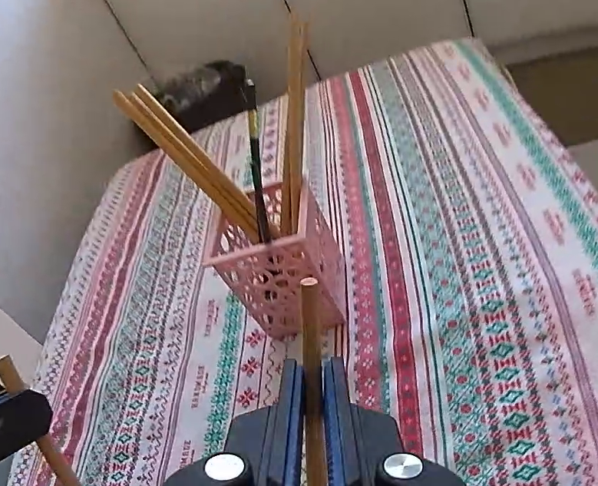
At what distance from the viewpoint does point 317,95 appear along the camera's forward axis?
651mm

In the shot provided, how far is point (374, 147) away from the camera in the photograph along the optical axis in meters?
0.516

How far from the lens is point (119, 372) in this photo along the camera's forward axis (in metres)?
0.427

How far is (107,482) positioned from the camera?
342 millimetres

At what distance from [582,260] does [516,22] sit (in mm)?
949

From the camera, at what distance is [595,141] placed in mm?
814

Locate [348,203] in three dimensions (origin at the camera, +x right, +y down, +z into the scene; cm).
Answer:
(4.9, -4.0, 46.9)

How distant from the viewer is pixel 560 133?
0.873 m

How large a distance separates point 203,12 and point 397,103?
2.294 ft

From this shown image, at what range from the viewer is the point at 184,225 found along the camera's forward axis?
558 millimetres

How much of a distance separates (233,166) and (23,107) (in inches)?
16.94

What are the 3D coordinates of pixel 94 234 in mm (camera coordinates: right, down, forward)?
(-291, -14, 628)

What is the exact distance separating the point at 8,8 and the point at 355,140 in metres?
0.702

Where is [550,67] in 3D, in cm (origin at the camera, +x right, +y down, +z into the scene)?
(64.0, -45.9, 103.6)

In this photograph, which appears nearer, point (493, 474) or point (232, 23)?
point (493, 474)

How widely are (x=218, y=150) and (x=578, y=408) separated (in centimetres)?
54.9

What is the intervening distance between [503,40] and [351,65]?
396 mm

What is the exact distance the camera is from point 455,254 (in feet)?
1.219

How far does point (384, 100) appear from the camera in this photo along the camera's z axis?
0.579 metres

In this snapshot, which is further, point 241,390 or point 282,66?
point 282,66

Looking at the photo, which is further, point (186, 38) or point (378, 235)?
point (186, 38)

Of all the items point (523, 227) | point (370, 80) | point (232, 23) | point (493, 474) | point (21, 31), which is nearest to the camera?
point (493, 474)

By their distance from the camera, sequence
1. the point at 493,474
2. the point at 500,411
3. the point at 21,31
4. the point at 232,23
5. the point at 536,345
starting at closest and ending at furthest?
the point at 493,474, the point at 500,411, the point at 536,345, the point at 21,31, the point at 232,23
